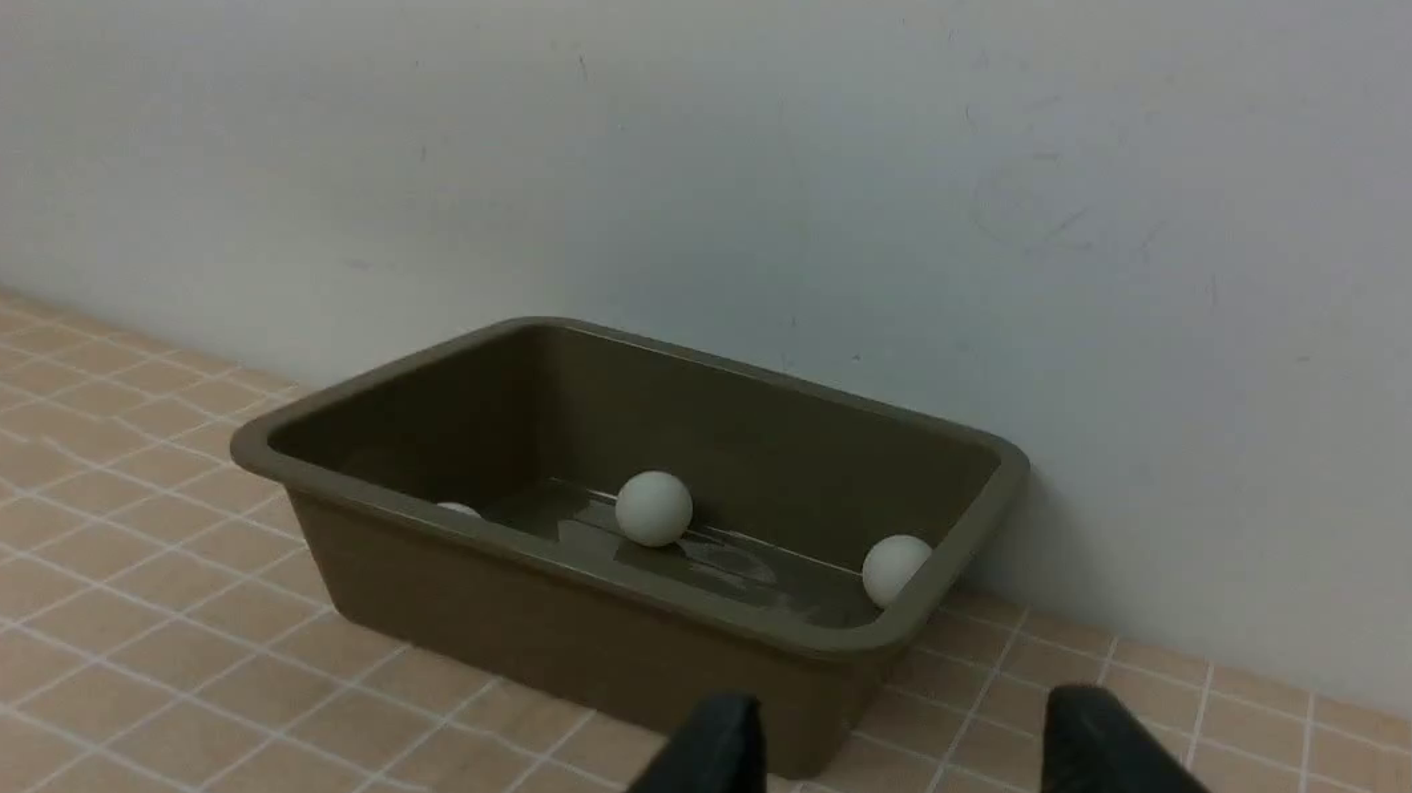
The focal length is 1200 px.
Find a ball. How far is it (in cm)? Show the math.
Pixel: (656, 505)
Edge pixels: (626, 482), (680, 536)
Apparent size = √((680 − 626)² + (536 − 482)²) = 76 px
Real size ≈ 4.0 cm
Depth = focal length × real size / apparent size = 1200 × 4.0 / 76 = 63.2 cm
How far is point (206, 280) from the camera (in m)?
0.779
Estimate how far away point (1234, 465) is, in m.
0.583
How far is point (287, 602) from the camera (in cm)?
55.9
